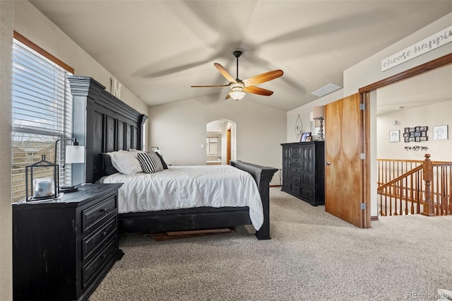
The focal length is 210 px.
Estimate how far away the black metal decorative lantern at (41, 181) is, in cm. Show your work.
Edge pixels: (43, 154), (43, 200)
True size ≈ 32.9 cm
Apparent size = 200 − 154 = 46 px
Depth = focal length × true size / apparent size = 210 × 32.9 / 46 = 150.2 cm
